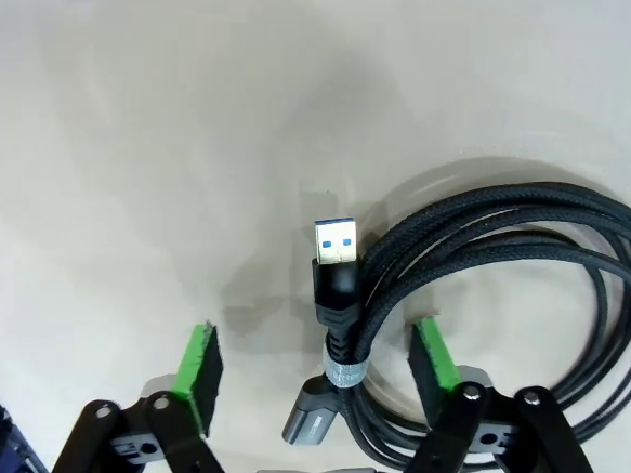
Depth of the spot at (347,217) from the viewer? In millimetres, please.
126
Out of the spot at (55,244) and the spot at (580,165), which is closer in?
spot at (580,165)
Can you tell if the spot at (25,192) is closer to the camera than the spot at (547,127)?
Nope
Let me know the depth of the spot at (476,245). In millimetres, please.
119
Taking depth into account, what's the distance between the spot at (476,245) and the spot at (580,165)? In millimetres, please.
47
Tell me the distance from the viewpoint to the spot at (371,316). In millimetres, please.
123
